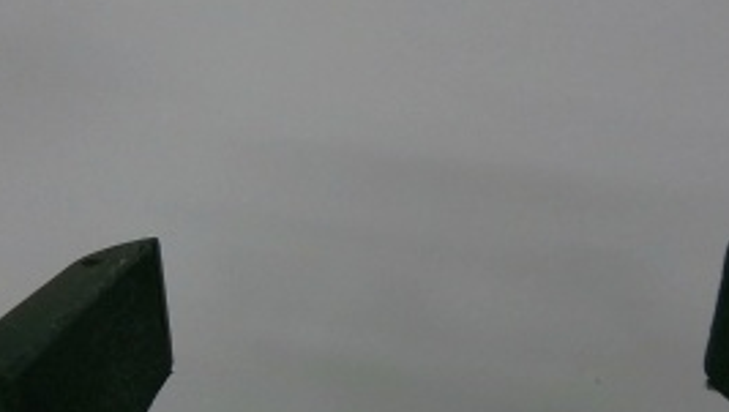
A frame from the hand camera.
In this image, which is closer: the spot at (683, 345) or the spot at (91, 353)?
spot at (91, 353)
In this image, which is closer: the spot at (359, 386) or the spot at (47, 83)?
spot at (359, 386)
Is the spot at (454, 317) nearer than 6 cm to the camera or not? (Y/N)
N
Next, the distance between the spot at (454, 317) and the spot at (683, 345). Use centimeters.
5.1
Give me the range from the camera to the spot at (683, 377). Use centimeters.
12.3
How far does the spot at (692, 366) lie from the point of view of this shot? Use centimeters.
12.4
